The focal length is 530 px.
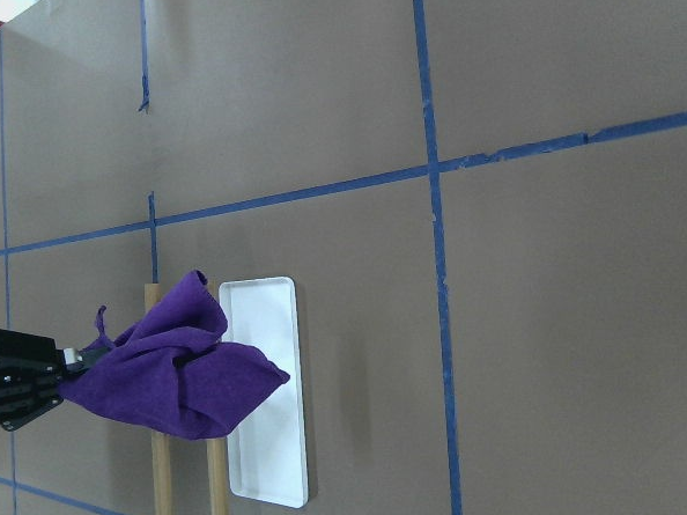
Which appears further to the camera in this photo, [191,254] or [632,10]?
[191,254]

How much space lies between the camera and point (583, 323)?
0.417 m

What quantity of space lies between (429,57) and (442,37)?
2.0 cm

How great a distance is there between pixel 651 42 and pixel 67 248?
0.798 m

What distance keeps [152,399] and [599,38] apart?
1.557ft

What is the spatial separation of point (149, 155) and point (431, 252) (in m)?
0.431

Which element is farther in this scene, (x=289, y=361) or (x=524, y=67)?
(x=289, y=361)

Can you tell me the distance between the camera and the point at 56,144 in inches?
33.38

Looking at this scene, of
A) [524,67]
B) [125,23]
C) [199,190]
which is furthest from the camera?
[125,23]

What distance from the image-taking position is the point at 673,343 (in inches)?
15.08

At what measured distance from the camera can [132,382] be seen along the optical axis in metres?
0.476

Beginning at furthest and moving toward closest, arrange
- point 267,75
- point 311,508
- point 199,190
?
point 199,190, point 267,75, point 311,508

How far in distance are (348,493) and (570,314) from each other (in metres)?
0.282

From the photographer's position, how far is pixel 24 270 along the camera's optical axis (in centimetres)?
89.9

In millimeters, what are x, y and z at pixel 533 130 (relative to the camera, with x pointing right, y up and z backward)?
(155, 104, -440)

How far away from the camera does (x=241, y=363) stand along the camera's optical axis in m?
0.495

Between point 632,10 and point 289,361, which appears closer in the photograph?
point 632,10

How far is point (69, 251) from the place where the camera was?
0.823m

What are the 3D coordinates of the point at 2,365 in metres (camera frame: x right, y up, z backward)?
(-0.277, -0.088, -0.430)

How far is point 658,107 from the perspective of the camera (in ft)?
1.283

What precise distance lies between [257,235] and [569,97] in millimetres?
346

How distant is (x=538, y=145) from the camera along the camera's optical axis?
43.8 cm

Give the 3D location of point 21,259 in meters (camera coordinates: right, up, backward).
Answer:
(-0.550, -0.004, -0.907)
